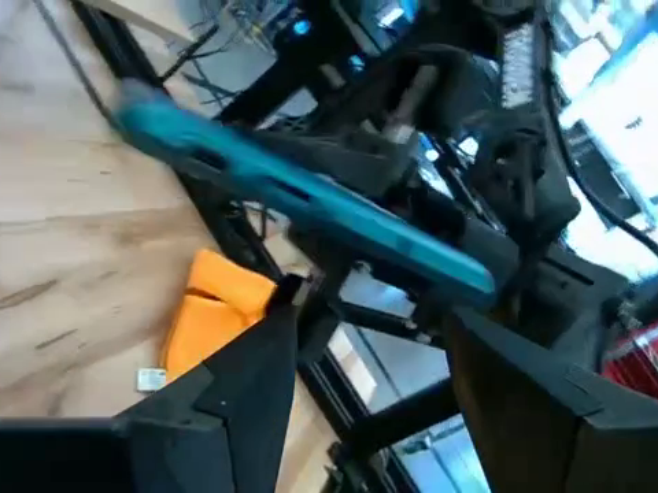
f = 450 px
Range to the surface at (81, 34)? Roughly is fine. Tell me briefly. 0.62 m from the camera.
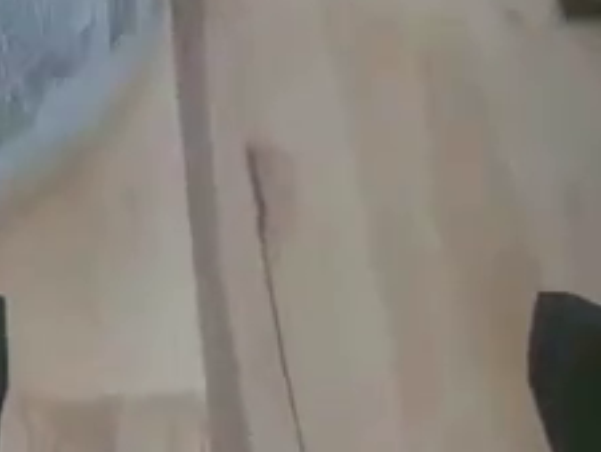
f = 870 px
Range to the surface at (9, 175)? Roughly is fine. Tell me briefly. 0.20 m from the camera.
